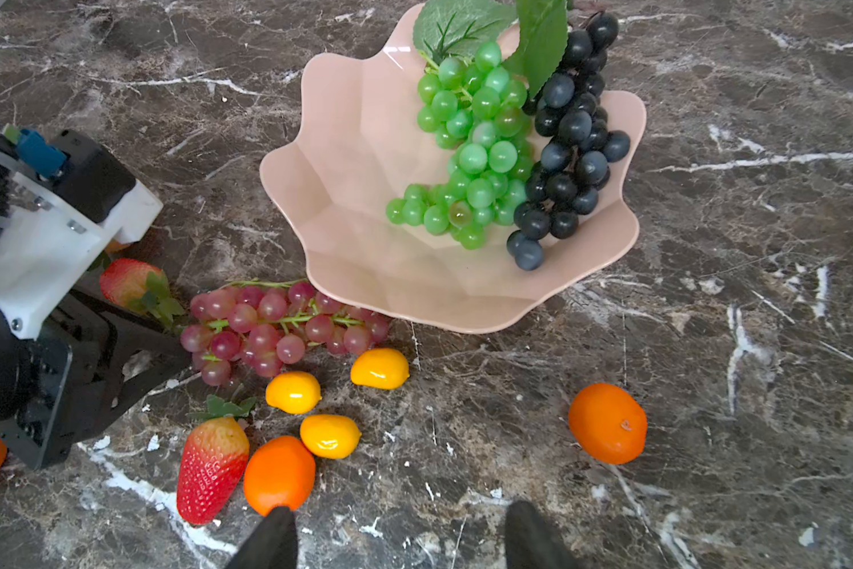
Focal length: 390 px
Query: If a person looks straight into the lens, is the tangerine at pixel (605, 412) on their right side relative to the leaf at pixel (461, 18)?
Result: no
Query: Cropping slivers off the image's upper edge, which object is lost sooner, the long strawberry at pixel (217, 445) or the leaf?
Result: the leaf
Query: Which way do you tap the tangerine at pixel (605, 412), left or right in this view, to close the gap between it and the leaf?
Result: left
